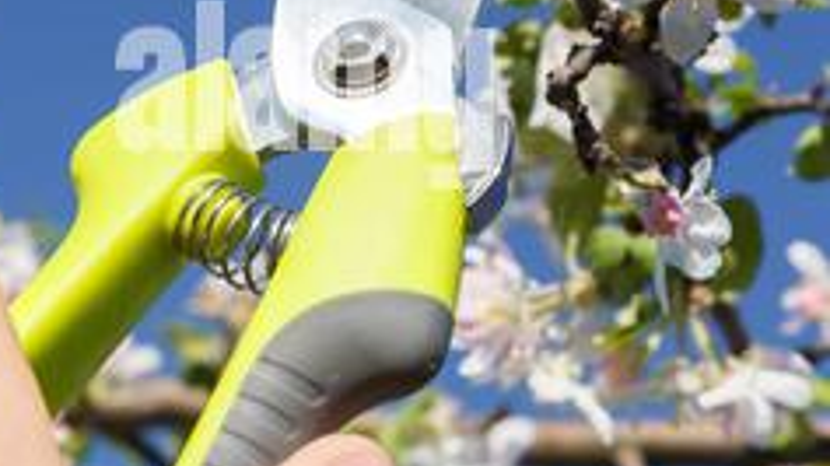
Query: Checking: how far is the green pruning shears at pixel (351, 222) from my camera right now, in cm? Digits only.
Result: 59.5
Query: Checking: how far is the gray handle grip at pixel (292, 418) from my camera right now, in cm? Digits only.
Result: 57.4
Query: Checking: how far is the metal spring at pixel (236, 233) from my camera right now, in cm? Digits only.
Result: 62.5
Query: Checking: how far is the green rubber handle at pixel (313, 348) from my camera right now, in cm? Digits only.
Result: 57.6
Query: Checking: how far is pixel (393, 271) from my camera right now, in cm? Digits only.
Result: 58.1
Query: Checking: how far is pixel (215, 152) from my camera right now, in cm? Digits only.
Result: 64.6
